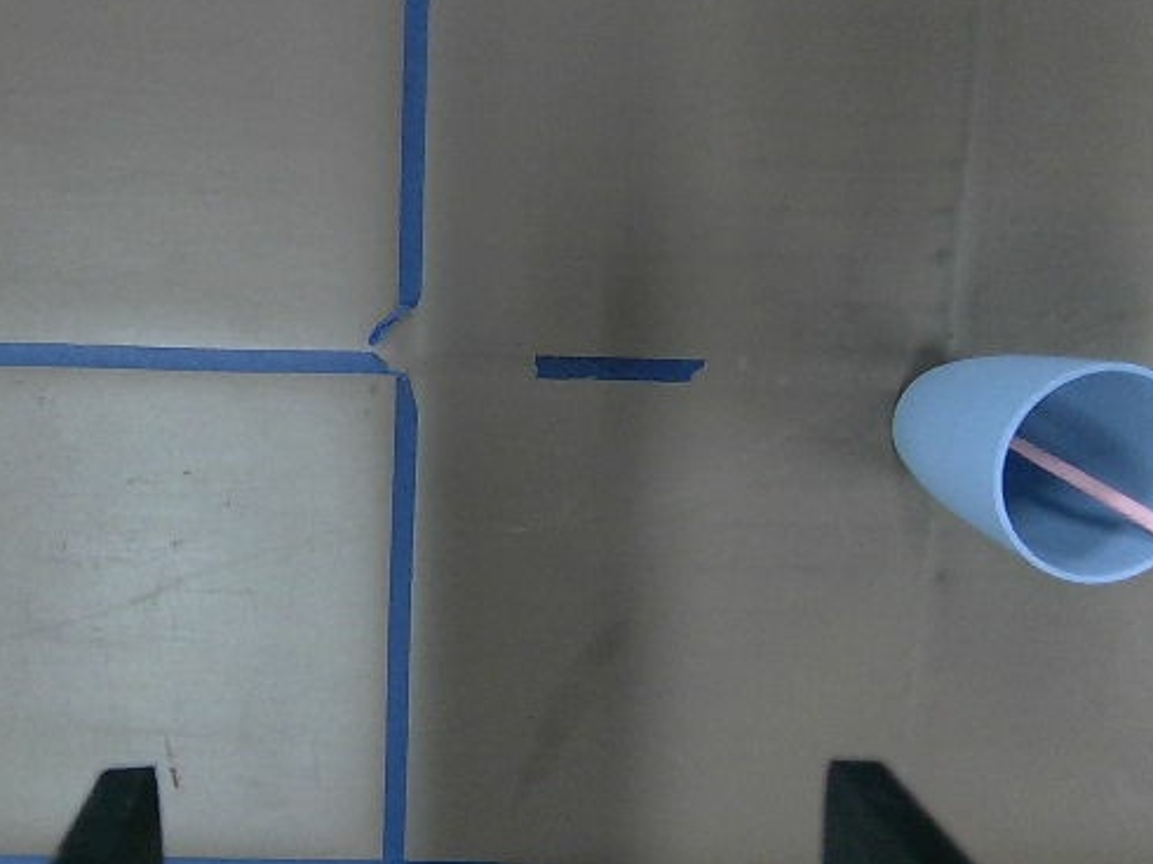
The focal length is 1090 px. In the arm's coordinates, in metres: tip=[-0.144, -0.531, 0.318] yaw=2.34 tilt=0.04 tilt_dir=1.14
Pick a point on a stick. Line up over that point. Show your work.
Stick: pixel (1090, 482)
Where the gripper would land: (433, 413)
Gap right in the image: about 0.246 m
Gap up in the image: about -0.016 m
Image right, in the arm's axes = (cos(yaw), sin(yaw)) = (cos(2.34), sin(2.34)) = (-0.696, 0.718)
Image up, in the arm's axes = (-sin(yaw), cos(yaw)) = (-0.718, -0.696)
Move = gap right * image right + gap up * image up = 0.246 * (-0.696, 0.718) + (-0.016) * (-0.718, -0.696) = (-0.160, 0.188) m
Target = tip + move = (-0.144, -0.531) + (-0.160, 0.188) = (-0.304, -0.343) m
Length of the move = sqrt((-0.160)^2 + 0.188^2) = 0.247 m
Lined up already (within 0.02 m)? 0.247 >= 0.02, so no
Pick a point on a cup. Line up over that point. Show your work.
Cup: pixel (963, 433)
Where the gripper would land: (433, 413)
Gap right in the image: about 0.197 m
Gap up in the image: about 0.003 m
Image right, in the arm's axes = (cos(yaw), sin(yaw)) = (cos(2.34), sin(2.34)) = (-0.696, 0.718)
Image up, in the arm's axes = (-sin(yaw), cos(yaw)) = (-0.718, -0.696)
Move = gap right * image right + gap up * image up = 0.197 * (-0.696, 0.718) + 0.003 * (-0.718, -0.696) = (-0.139, 0.139) m
Target = tip + move = (-0.144, -0.531) + (-0.139, 0.139) = (-0.283, -0.392) m
Length of the move = sqrt((-0.139)^2 + 0.139^2) = 0.197 m
Lined up already (within 0.02 m)? 0.197 >= 0.02, so no
